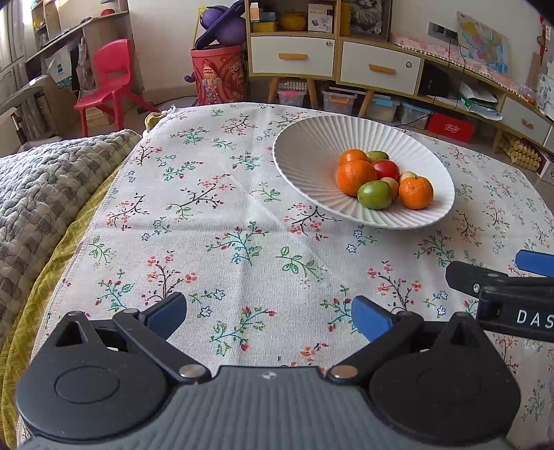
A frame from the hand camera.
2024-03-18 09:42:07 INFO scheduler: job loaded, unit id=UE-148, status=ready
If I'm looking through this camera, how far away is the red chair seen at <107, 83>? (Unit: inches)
38.7 inches.
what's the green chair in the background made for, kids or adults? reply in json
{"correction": "the chair is red, not green", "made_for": "looks like a kids' chair"}
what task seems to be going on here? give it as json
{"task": "unclear, maybe picking fruit from the bowl", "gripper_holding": null}
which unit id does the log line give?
UE-148
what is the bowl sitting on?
a floral tablecloth
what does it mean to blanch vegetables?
boil briefly, then chill in ice water
